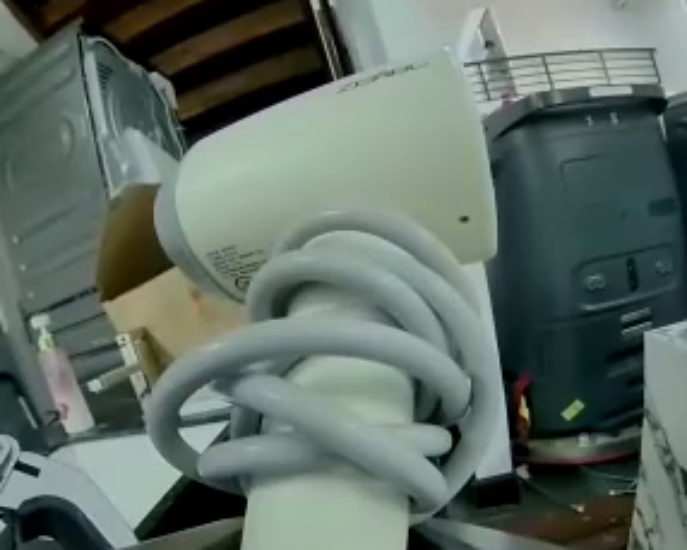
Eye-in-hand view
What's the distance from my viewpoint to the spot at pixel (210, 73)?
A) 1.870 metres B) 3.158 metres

A) 1.870 metres

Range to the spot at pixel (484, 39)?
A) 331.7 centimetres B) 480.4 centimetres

B) 480.4 centimetres

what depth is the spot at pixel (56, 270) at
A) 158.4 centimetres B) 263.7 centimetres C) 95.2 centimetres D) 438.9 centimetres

C) 95.2 centimetres

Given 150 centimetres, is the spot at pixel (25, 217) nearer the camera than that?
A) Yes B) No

A) Yes

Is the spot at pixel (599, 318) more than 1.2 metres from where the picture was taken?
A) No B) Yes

A) No

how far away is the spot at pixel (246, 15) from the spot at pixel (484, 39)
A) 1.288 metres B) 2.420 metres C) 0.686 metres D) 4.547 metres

D) 4.547 metres

